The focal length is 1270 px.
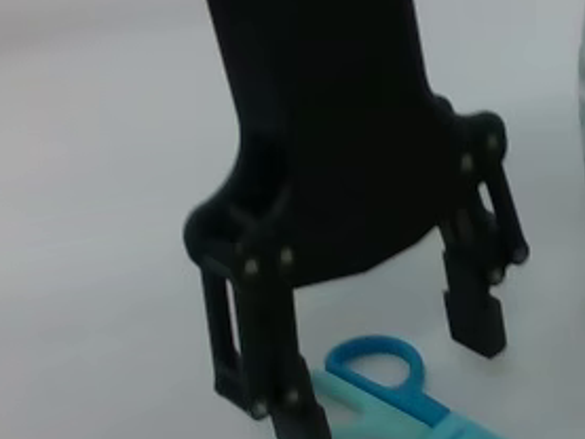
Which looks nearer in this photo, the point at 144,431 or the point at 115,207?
the point at 144,431

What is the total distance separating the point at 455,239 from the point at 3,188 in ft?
0.841

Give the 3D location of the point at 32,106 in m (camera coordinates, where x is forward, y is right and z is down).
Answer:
(0.626, -0.120, -0.053)

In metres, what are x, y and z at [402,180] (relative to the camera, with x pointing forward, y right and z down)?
(0.329, 0.028, -0.010)

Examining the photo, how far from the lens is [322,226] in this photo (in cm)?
32.1

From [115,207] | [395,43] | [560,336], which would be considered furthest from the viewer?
[115,207]

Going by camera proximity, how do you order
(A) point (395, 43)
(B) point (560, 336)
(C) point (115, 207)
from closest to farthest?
(A) point (395, 43), (B) point (560, 336), (C) point (115, 207)

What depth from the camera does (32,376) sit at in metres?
0.457

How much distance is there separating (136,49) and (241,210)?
0.353 metres

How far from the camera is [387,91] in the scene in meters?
0.314

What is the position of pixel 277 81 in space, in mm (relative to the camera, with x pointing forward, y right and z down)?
(301, -3, -32)

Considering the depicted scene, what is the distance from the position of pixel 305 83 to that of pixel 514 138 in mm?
240

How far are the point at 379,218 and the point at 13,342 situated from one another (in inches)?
7.71

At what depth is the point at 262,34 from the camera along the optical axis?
0.296 m

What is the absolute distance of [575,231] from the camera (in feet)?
1.527

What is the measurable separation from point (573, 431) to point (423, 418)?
0.046 m

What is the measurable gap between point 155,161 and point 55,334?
115 millimetres

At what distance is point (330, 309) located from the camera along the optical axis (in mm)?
455

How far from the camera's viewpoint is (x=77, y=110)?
0.616 metres

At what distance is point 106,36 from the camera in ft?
2.221

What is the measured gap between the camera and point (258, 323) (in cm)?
33.0

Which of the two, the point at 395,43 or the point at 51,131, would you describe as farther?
the point at 51,131
